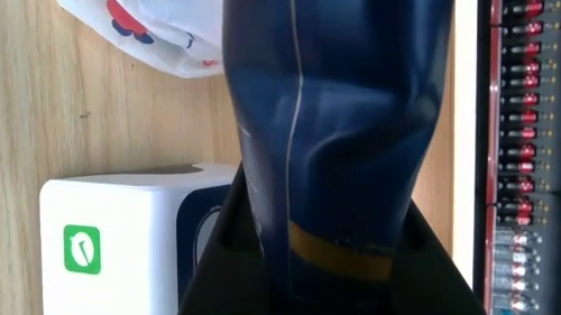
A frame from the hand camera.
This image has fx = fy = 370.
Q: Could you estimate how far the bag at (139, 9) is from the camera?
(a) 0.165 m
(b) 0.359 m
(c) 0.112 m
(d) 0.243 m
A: (a) 0.165 m
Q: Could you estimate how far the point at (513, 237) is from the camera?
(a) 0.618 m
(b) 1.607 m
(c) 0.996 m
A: (b) 1.607 m
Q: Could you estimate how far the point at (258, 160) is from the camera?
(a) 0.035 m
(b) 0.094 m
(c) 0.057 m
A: (c) 0.057 m
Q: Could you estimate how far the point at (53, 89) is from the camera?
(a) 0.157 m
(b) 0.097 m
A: (a) 0.157 m
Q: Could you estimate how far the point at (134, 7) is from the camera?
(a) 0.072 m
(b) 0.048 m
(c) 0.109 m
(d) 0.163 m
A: (d) 0.163 m
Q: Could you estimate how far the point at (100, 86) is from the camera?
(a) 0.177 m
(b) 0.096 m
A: (a) 0.177 m
